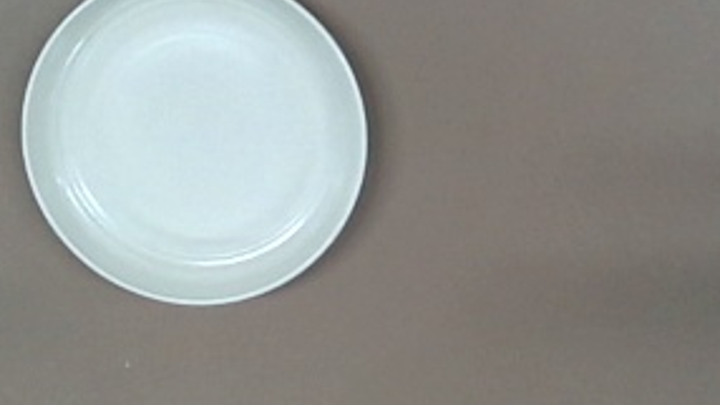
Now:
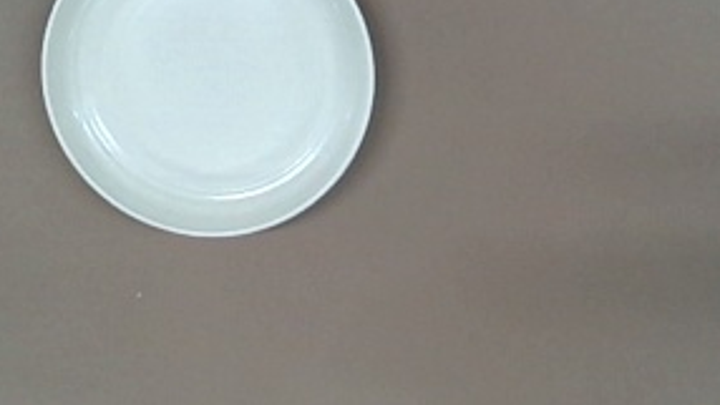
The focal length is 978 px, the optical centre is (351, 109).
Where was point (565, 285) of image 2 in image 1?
[571, 349]
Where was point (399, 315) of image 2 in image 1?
[398, 383]
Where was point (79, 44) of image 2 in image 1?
[61, 106]
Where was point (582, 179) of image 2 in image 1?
[587, 238]
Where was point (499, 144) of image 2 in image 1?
[499, 203]
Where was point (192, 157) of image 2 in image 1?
[180, 221]
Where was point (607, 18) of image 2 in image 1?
[609, 71]
